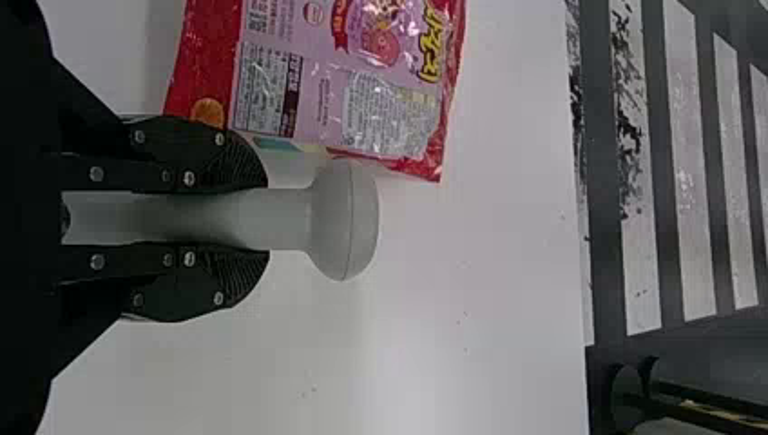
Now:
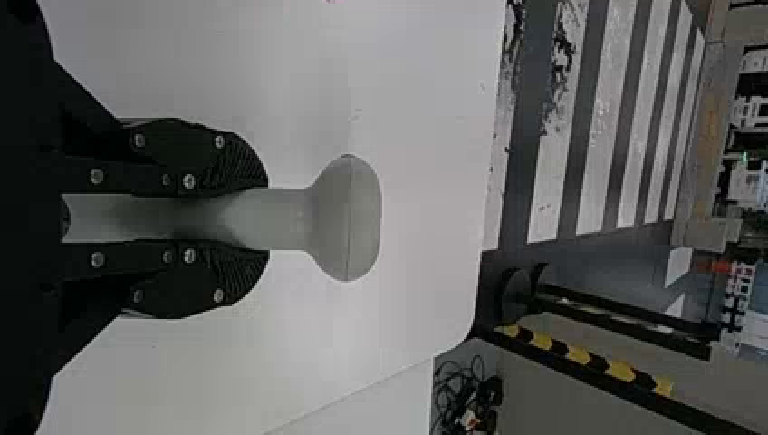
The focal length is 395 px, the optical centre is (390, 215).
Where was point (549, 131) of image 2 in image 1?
[630, 213]
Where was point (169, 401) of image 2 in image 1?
out of view
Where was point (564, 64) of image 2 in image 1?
[632, 147]
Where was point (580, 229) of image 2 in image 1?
[689, 314]
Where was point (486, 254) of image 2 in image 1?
[587, 349]
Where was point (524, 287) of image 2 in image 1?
[634, 388]
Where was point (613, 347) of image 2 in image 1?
out of view
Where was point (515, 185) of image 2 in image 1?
[602, 274]
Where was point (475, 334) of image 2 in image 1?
out of view
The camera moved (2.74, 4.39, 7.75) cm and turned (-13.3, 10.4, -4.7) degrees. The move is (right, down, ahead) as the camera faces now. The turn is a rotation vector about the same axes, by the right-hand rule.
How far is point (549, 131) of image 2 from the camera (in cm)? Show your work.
In image 1: (630, 213)
Lens distortion: small
Corrected for the turn = (630, 213) rotated by (13.3, -10.4, 4.7) degrees = (548, 140)
Parallax in y = 140 - 131 = 9 px, too small to triangulate
Depth by eye ≈ 226.1 cm
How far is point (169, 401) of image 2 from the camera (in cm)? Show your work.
In image 1: out of view, so can't triangulate
Depth by eye ≈ 26.3 cm
